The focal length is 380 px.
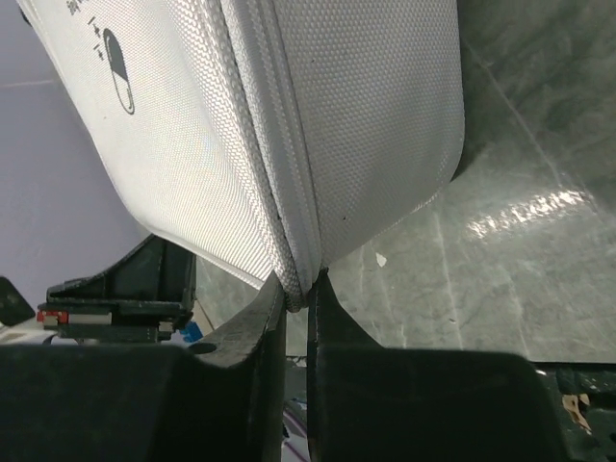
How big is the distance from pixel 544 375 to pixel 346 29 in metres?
0.180

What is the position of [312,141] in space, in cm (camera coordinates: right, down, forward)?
(-0.1, -2.5, 10.5)

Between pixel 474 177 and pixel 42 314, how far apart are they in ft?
0.951

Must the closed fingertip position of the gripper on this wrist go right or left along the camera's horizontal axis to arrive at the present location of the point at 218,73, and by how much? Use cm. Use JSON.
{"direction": "left", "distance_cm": 1.8}

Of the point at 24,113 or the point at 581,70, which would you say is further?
the point at 24,113

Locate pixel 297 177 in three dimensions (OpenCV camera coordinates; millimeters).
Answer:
(-5, -14, 105)

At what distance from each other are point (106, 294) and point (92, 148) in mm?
709

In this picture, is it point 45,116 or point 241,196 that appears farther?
point 45,116

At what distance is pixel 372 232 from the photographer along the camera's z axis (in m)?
0.144

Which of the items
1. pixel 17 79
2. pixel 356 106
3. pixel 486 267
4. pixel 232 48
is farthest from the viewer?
pixel 17 79

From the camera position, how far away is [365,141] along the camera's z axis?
116mm

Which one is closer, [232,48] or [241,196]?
[232,48]

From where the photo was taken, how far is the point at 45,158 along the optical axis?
80.8cm

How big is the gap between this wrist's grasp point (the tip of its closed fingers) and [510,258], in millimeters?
95

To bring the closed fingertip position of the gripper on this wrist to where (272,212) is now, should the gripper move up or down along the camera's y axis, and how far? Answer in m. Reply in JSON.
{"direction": "up", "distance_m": 0.023}

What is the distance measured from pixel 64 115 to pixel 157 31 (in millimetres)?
920

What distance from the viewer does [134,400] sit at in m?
0.030

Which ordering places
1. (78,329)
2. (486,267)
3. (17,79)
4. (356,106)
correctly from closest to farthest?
(356,106) → (486,267) → (78,329) → (17,79)

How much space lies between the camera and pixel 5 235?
738 mm

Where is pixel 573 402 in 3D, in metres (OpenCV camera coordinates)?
(0.118, 0.079, 0.171)

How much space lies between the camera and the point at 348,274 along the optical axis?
10.69 inches

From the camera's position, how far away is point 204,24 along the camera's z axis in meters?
0.086

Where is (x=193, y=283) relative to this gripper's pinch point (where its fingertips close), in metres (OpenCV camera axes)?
(-0.095, 0.026, 0.162)

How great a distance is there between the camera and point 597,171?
0.130 meters

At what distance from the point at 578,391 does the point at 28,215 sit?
92.9cm

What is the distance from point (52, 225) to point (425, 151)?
865mm

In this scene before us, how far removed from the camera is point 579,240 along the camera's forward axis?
143 mm
